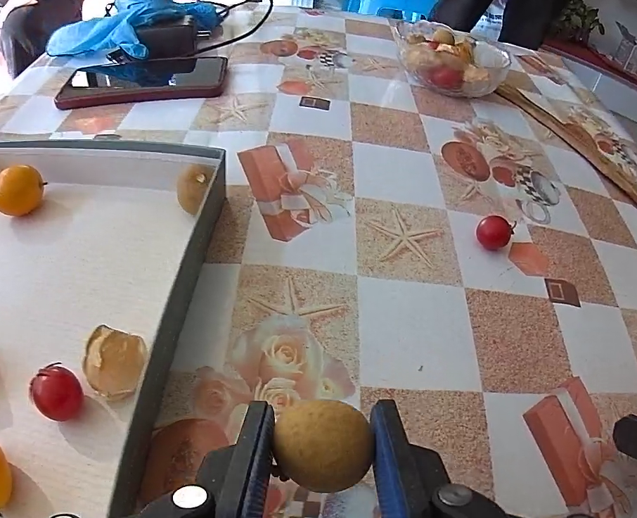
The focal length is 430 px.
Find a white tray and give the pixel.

column 50, row 276

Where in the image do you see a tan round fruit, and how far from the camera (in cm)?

column 322, row 443, 10.2 cm

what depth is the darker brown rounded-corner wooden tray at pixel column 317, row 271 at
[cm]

Darker brown rounded-corner wooden tray not found

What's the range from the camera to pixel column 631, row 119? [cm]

170.8

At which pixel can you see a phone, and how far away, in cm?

column 141, row 81, 35.4 cm

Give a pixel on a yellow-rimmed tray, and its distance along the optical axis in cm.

No yellow-rimmed tray in view

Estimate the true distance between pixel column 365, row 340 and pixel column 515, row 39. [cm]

132.4

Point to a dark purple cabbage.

Not in the image

